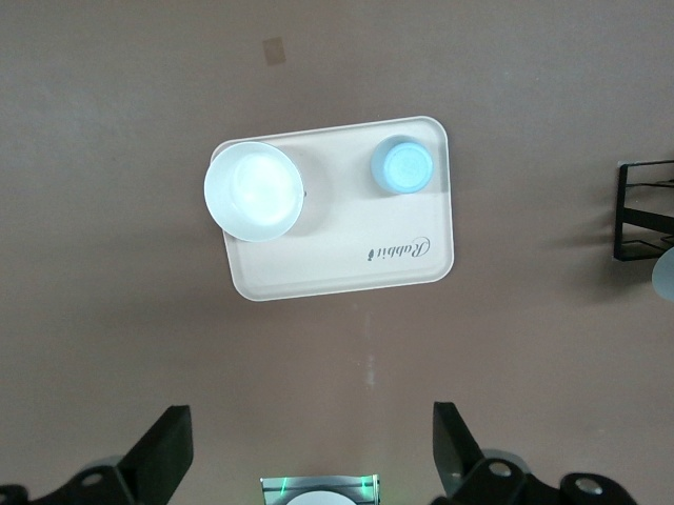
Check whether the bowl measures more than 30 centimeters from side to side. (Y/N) N
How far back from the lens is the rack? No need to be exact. About 50 centimeters
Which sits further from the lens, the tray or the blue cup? The tray
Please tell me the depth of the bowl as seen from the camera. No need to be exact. About 52 centimeters
